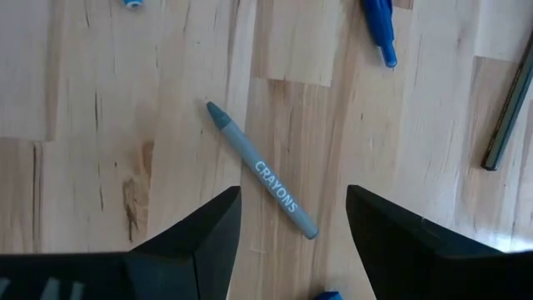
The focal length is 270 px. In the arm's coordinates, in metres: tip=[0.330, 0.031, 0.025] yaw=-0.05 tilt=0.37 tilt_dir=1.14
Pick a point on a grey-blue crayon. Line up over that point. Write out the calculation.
Grey-blue crayon: pixel (262, 170)
Where the gripper would land: (283, 184)
Offset right in the image ~ -0.010 m
Offset up in the image ~ 0.007 m
Image right, in the arm's axes = (cos(yaw), sin(yaw)) = (cos(-0.05), sin(-0.05)) = (0.999, -0.050)
Image up, in the arm's axes = (-sin(yaw), cos(yaw)) = (0.050, 0.999)
Move = offset right * image right + offset up * image up = -0.010 * (0.999, -0.050) + 0.007 * (0.050, 0.999) = (-0.010, 0.007) m
Goal = tip + move = (0.330, 0.031) + (-0.010, 0.007) = (0.320, 0.038) m
Length of the move = sqrt((-0.010)**2 + 0.007**2) = 0.012 m
Lined up already (within 0.02 m)? 0.012 < 0.02, so yes
